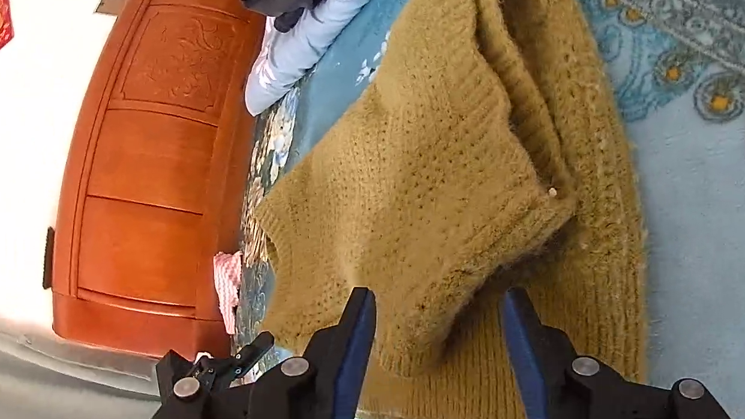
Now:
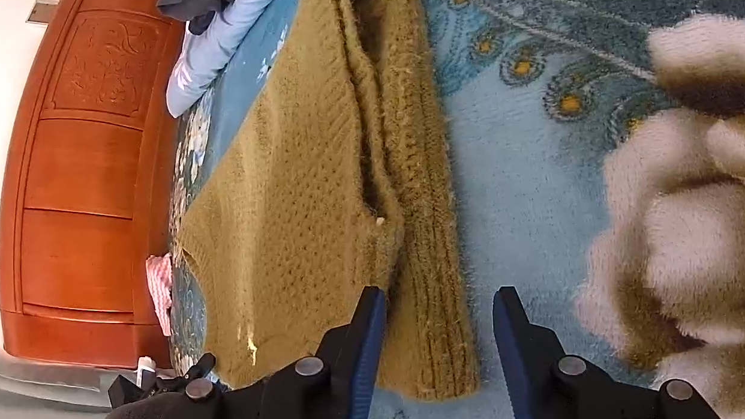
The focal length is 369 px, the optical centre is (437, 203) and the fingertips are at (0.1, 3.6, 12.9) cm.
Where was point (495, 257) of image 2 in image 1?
[690, 307]
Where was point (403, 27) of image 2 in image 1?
[577, 37]
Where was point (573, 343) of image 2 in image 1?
out of view
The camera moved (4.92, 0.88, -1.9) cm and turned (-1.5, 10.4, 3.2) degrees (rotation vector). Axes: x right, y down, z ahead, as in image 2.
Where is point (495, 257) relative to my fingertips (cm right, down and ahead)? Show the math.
In image 1: (690, 307)
Lens distortion: too large to triangulate
Depth by eye ~ 13.9 cm
Right of the camera = (x - centre x) * depth / focal length = (495 - 437) * 13.9 / 369 = 2.2 cm
Down from the camera = (y - centre y) * depth / focal length = (257 - 203) * 13.9 / 369 = 2.0 cm
Offset = (right, down, depth) - fingertips = (2.2, 2.0, 13.9) - (0.1, 3.6, 12.9) = (2.1, -1.6, 1.0) cm
Would closing now pinch that exact spot? maybe
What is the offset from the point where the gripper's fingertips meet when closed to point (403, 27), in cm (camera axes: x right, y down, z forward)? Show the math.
In image 1: (577, 37)
Lens distortion: too large to triangulate
Depth by eye ~ 17.5 cm
Right of the camera ~ -1.7 cm
Down from the camera ~ -9.0 cm
Offset = (right, down, depth) - fingertips = (-1.7, -9.0, 17.5) - (0.1, 3.6, 12.9) = (-1.8, -12.6, 4.6) cm
Would closing now pinch that exact spot? no
